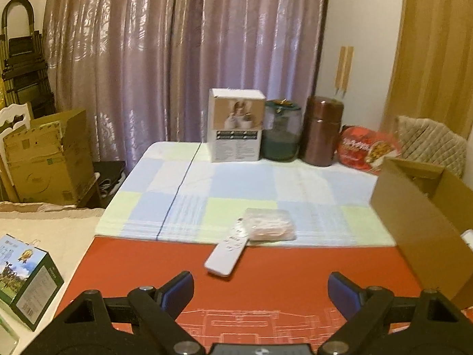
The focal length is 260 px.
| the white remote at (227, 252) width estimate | 4.0 cm |
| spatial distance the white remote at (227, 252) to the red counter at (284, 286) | 10.2 cm |
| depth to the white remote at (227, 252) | 39.0 cm |
